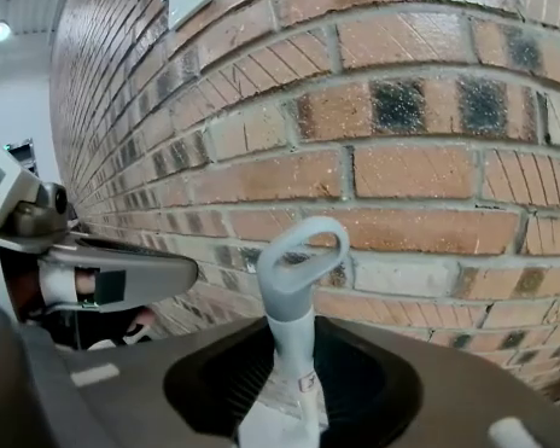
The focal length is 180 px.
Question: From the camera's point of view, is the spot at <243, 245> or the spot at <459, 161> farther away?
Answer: the spot at <243, 245>

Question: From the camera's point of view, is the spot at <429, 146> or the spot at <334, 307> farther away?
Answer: the spot at <334, 307>

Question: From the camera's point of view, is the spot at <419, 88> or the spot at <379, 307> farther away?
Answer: the spot at <379, 307>

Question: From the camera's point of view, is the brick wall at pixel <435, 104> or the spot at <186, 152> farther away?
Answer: the spot at <186, 152>

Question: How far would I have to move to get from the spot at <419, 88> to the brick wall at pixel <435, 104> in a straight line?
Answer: 1.9 centimeters

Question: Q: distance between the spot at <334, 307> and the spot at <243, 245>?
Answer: 16.5 centimeters

